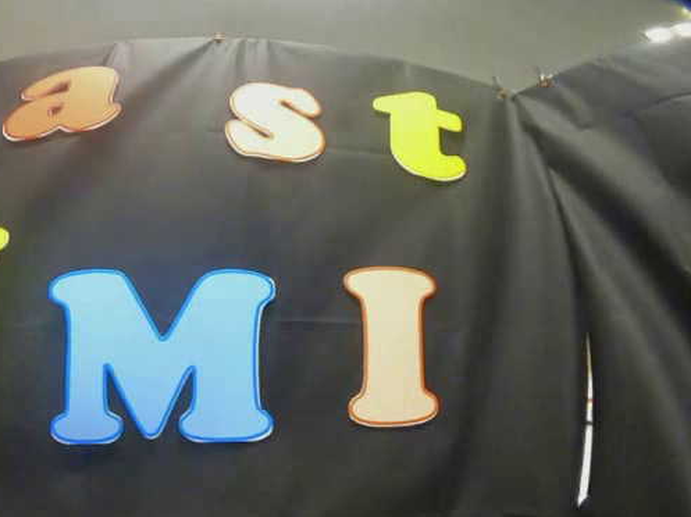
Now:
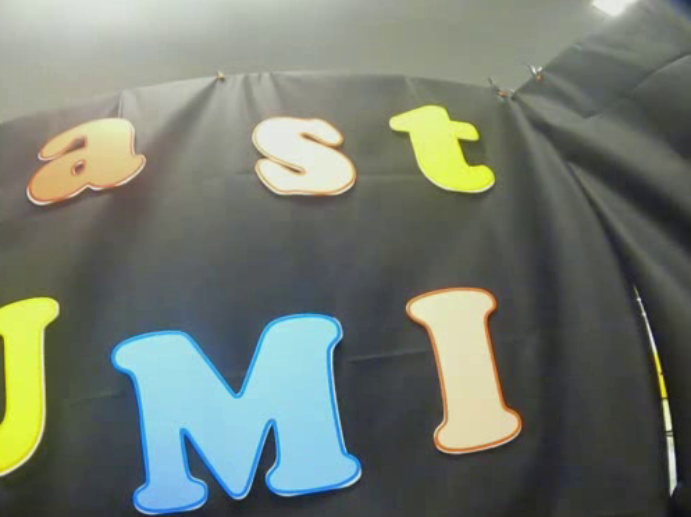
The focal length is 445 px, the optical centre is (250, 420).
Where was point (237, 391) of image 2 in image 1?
[163, 334]
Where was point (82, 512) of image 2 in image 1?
[1, 436]
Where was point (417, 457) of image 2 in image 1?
[330, 424]
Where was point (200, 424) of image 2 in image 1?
[123, 362]
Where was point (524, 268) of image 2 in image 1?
[474, 261]
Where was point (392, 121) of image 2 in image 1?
[376, 101]
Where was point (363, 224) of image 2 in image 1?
[319, 194]
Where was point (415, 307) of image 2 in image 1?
[352, 280]
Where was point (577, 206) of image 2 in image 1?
[545, 211]
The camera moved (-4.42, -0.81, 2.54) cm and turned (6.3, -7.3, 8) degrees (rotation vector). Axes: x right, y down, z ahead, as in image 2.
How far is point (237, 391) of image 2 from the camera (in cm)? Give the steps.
In image 1: (163, 334)
Lens distortion: too large to triangulate
Depth by eye ≈ 66.7 cm
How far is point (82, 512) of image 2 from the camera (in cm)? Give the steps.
In image 1: (1, 436)
Lens distortion: too large to triangulate
Depth by eye ≈ 64.6 cm
